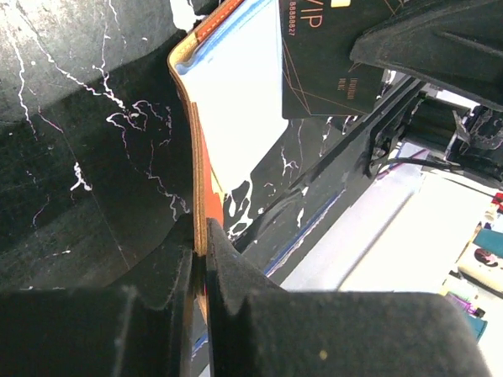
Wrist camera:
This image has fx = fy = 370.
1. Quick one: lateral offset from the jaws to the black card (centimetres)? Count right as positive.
6.5
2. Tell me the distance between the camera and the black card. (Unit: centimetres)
17.2
